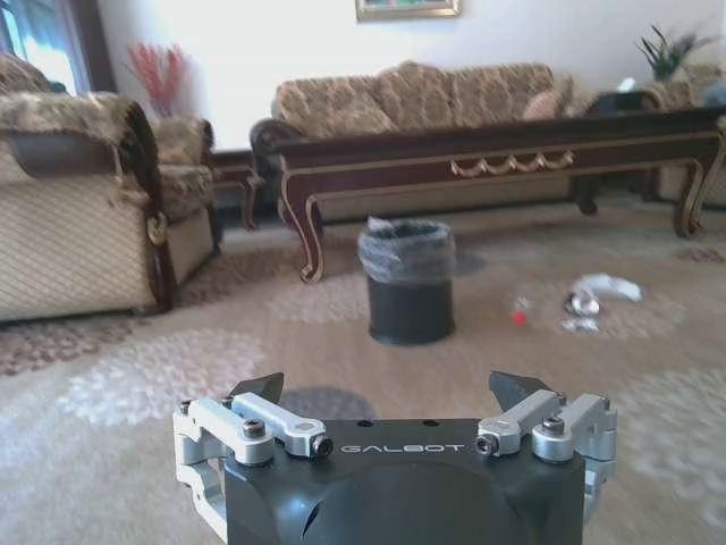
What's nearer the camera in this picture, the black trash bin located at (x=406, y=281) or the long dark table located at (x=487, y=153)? the black trash bin
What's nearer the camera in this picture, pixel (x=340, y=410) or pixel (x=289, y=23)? pixel (x=340, y=410)
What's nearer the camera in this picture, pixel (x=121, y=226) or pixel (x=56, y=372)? pixel (x=56, y=372)
